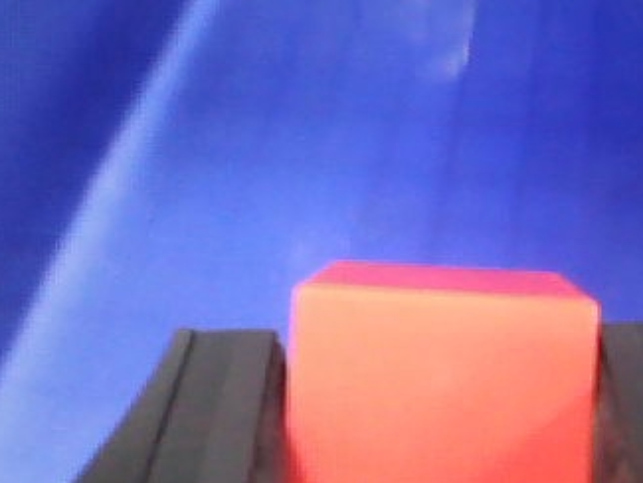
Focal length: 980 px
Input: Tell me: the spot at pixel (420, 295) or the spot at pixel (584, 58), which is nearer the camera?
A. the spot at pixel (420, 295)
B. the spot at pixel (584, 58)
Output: A.
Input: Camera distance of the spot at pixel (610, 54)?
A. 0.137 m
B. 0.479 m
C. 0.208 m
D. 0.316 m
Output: B.
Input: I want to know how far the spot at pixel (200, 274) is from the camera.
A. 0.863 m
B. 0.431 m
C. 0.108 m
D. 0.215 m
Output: B.
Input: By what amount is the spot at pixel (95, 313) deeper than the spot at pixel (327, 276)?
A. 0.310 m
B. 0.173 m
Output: A.
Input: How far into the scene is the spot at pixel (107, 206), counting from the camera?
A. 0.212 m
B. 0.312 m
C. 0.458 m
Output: C.
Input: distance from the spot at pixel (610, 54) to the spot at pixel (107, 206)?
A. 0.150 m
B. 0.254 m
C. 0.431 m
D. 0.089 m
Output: B.
